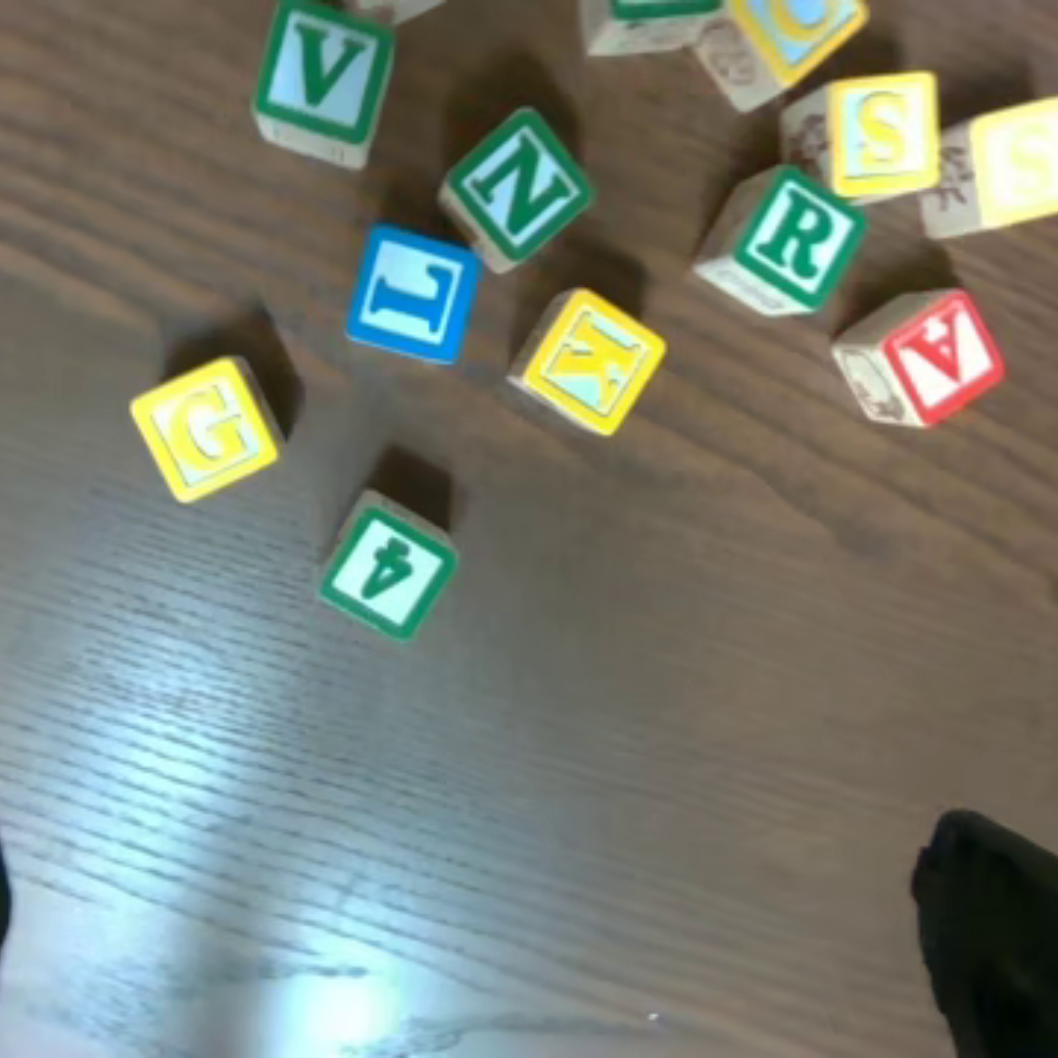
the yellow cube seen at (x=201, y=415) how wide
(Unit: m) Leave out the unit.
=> 0.032
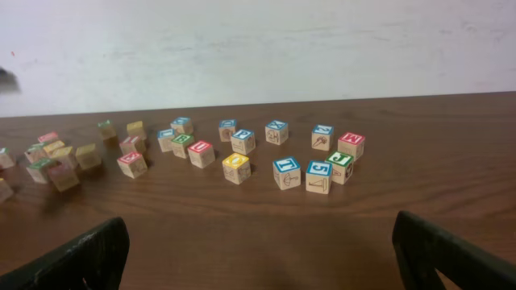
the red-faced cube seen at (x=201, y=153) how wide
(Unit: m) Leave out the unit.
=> 0.038
